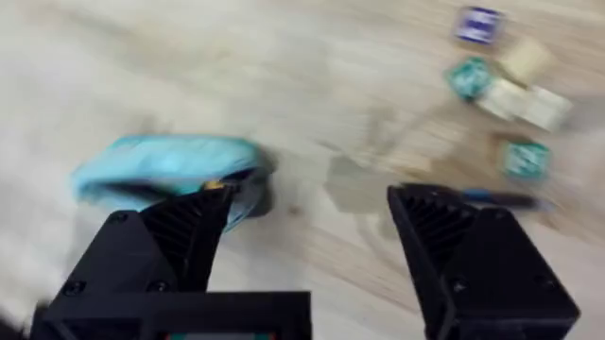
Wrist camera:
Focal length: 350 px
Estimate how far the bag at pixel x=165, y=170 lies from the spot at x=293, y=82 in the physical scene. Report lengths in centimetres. around 16.8 centimetres
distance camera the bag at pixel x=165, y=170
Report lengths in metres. around 0.360 metres
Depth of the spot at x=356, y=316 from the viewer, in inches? around 15.2 inches
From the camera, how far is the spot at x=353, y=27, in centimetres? around 36.7 centimetres
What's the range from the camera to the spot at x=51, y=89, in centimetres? around 51.6 centimetres
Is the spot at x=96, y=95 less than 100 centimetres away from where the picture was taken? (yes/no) yes
